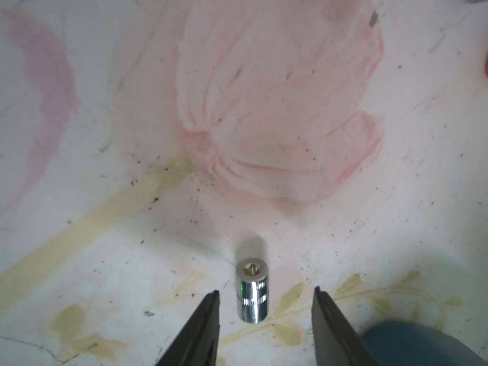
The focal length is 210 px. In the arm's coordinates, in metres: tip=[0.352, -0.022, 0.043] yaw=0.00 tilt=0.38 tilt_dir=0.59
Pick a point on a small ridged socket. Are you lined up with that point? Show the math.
Small ridged socket: at (253, 269)
Going straight down, the gripper lands at: (258, 283)
Error right in the image ≈ -0.001 m
Error up in the image ≈ 0.003 m
Image right, in the arm's axes = (cos(yaw), sin(yaw)) = (cos(0.00), sin(0.00)) = (1.000, 0.000)
Image up, in the arm's axes = (-sin(yaw), cos(yaw)) = (0.000, 1.000)
Move = error right × image right + error up × image up = -0.001 × (1.000, 0.000) + 0.003 × (0.000, 1.000) = (-0.001, 0.003) m
New position = tip + move = (0.352, -0.022) + (-0.001, 0.003) = (0.351, -0.019) m
Length of the move = √((-0.001)² + 0.003²) = 0.003 m
Lined up (within 0.02 m)? 0.003 < 0.02, so yes
